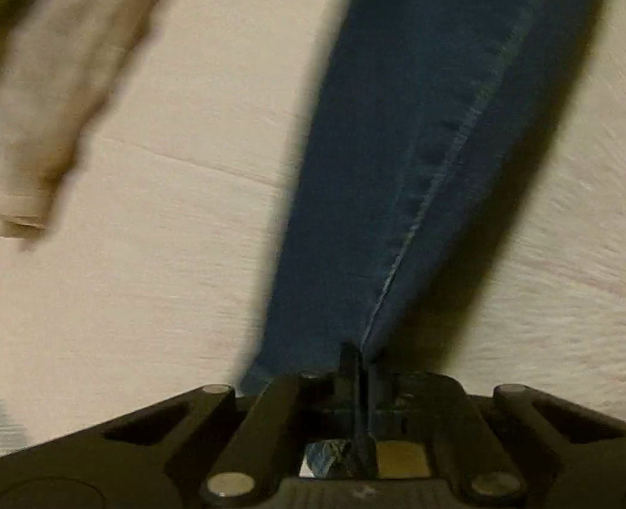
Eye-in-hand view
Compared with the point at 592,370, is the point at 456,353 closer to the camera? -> No.
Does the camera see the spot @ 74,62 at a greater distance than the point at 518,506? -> Yes.
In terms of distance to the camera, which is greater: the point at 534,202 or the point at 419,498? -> point at 534,202
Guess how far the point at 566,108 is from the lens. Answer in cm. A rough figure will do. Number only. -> 16
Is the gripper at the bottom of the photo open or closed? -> Closed
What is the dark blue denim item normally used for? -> Wearing on the legs
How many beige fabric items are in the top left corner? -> One
